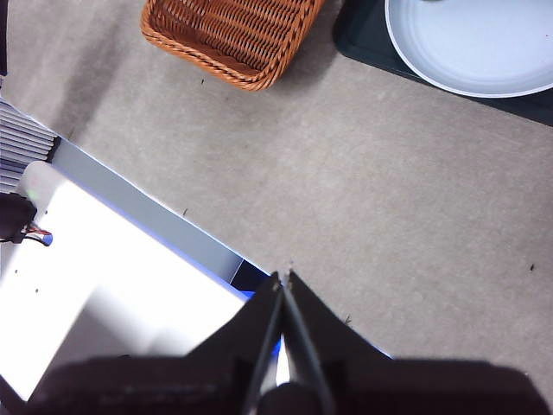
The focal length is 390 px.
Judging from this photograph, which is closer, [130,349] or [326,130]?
[326,130]

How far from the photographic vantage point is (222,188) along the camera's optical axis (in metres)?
0.43

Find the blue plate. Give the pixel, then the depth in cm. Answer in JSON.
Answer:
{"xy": [484, 44], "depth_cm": 35.3}

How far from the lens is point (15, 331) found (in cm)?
51.0

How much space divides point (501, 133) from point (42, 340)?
1.854 ft

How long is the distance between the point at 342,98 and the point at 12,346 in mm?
519

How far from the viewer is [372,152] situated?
380 mm

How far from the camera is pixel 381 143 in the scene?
378 millimetres

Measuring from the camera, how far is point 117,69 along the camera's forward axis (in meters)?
0.51

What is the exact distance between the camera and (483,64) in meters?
0.35

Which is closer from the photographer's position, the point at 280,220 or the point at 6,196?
the point at 280,220

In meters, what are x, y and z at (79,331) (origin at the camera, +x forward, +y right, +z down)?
(0.473, -0.246, 0.151)

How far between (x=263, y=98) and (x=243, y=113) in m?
0.03

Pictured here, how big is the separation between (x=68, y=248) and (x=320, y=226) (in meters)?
0.34

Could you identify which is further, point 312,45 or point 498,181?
point 312,45

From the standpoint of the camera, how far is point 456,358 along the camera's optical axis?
0.33 m

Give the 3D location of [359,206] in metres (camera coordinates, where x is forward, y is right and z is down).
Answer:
(0.378, 0.074, 0.000)

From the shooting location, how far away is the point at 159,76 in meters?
0.49
